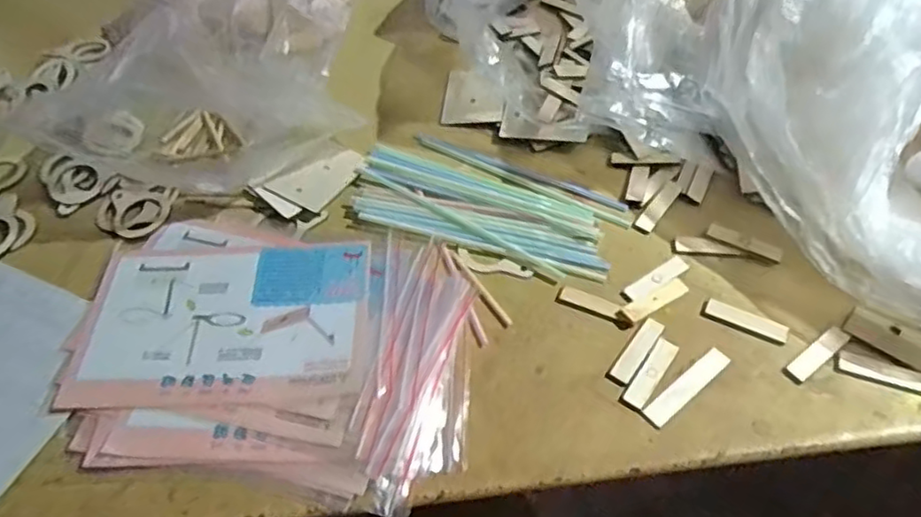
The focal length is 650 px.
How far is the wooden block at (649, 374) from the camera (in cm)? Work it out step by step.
Edges: (671, 342), (630, 405)
Physical size ≈ 5.4 cm
Size in pixels = √((671 - 630)² + (405 - 342)²) = 75 px
Depth = focal length × physical size / size in pixels = 650 × 5.4 / 75 = 46.8 cm
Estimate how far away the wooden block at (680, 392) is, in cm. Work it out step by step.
Edges: (649, 421), (723, 353)
Physical size ≈ 7.2 cm
Size in pixels = √((723 - 649)² + (421 - 353)²) = 100 px
Depth = focal length × physical size / size in pixels = 650 × 7.2 / 100 = 46.8 cm
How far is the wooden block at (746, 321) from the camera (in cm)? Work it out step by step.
Edges: (704, 304), (787, 337)
Physical size ≈ 6.9 cm
Size in pixels = √((787 - 704)² + (337 - 304)²) = 89 px
Depth = focal length × physical size / size in pixels = 650 × 6.9 / 89 = 50.4 cm
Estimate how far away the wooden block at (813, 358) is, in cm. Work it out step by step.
Edges: (790, 378), (843, 331)
Physical size ≈ 5.2 cm
Size in pixels = √((843 - 790)² + (378 - 331)²) = 71 px
Depth = focal length × physical size / size in pixels = 650 × 5.2 / 71 = 47.6 cm
